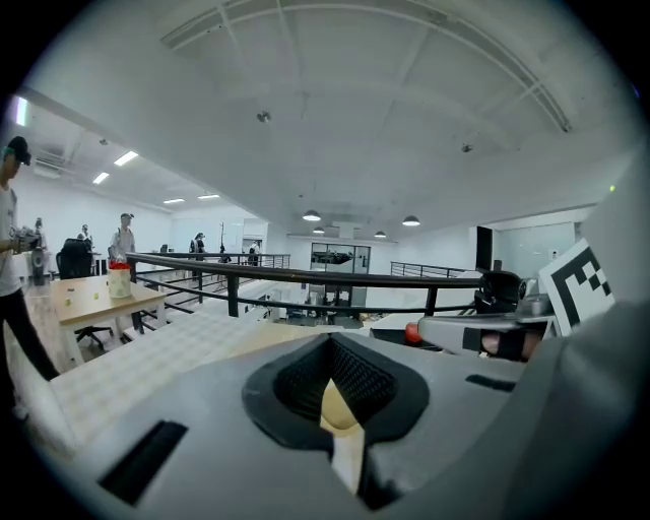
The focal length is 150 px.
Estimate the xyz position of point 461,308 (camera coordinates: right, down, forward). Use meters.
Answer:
(1.101, 0.411, 0.983)

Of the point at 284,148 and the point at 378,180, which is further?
the point at 378,180

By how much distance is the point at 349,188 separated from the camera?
4507mm

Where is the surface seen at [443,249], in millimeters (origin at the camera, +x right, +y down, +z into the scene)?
(3918, -294, 4439)

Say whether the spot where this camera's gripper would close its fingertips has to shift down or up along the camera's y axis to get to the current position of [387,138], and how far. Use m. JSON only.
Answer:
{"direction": "up", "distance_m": 2.492}

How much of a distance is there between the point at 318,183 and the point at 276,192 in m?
1.268

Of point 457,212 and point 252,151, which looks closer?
point 252,151

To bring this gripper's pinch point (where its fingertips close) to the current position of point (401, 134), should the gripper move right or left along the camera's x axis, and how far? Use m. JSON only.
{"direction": "right", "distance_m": 1.471}

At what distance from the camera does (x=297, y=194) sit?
482.7 centimetres

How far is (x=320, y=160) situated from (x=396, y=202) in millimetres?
3089

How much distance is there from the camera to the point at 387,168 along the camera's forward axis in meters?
3.451

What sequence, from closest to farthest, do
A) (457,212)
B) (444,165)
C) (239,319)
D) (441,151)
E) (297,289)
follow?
(239,319) → (441,151) → (444,165) → (457,212) → (297,289)

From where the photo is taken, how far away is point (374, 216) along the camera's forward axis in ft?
20.485

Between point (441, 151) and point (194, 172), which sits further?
point (441, 151)

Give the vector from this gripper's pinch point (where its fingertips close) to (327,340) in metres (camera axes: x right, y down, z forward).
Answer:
(-0.007, 0.003, -0.012)

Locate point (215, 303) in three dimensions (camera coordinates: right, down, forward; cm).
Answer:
(-209.1, 85.3, 247.4)

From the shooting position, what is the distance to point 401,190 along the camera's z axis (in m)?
4.261

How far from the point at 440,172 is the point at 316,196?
12.394ft

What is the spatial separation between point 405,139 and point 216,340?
3960 mm

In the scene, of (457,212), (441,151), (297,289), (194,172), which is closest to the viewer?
(194,172)

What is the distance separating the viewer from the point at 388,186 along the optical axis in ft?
13.698

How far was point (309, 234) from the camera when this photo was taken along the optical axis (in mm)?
7044

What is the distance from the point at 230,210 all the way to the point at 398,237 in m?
7.132

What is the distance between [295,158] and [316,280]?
350.0 centimetres

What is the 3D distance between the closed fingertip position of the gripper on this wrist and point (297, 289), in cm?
771.7

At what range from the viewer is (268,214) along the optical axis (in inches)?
173.50

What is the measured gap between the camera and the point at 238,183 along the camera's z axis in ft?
8.953
